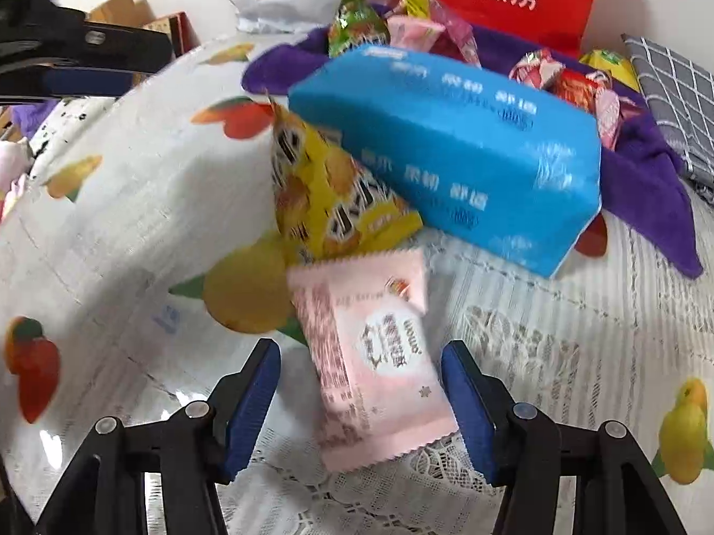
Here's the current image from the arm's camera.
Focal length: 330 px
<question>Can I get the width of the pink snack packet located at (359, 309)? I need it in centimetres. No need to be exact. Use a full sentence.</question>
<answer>The pink snack packet located at (359, 309) is roughly 4 cm across.</answer>
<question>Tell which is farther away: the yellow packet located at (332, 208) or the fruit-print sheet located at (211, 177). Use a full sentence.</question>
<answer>Ranking the yellow packet located at (332, 208) and the fruit-print sheet located at (211, 177) by depth, the farther comes out as the fruit-print sheet.</answer>
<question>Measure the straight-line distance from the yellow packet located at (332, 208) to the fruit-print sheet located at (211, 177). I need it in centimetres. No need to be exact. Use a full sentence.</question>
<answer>The fruit-print sheet located at (211, 177) lies at a distance from the yellow packet located at (332, 208) of about 11 cm.</answer>
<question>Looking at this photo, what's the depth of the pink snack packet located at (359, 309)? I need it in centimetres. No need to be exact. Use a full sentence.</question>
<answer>The pink snack packet located at (359, 309) has a depth from the camera of 12 cm.</answer>
